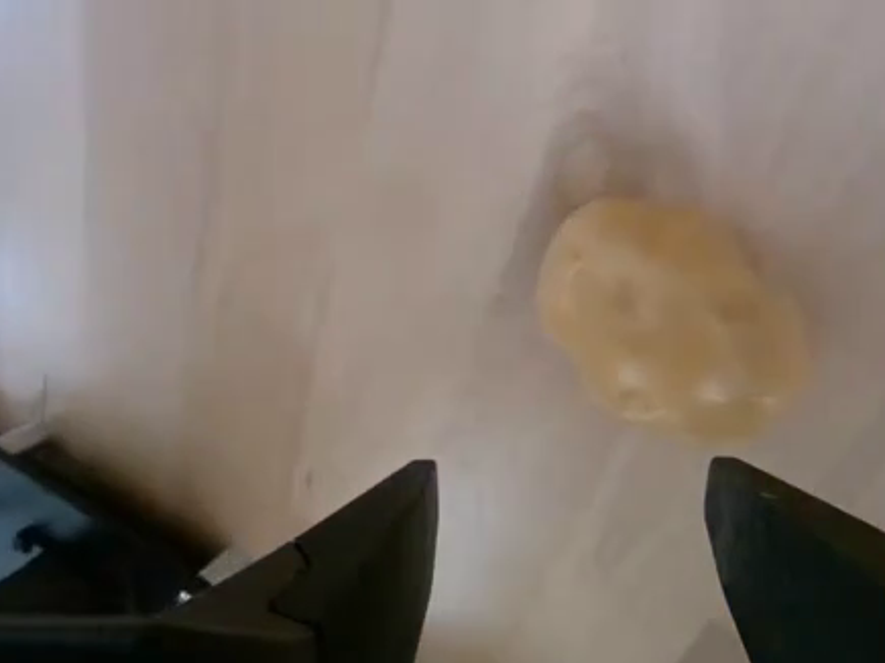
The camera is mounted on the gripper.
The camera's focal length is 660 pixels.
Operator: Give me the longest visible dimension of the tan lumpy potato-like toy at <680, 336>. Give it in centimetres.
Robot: Around 5.8 centimetres, longest side.
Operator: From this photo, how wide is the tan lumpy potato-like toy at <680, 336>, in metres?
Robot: 0.040 metres
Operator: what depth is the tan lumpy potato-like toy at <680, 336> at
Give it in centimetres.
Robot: Roughly 12.5 centimetres.
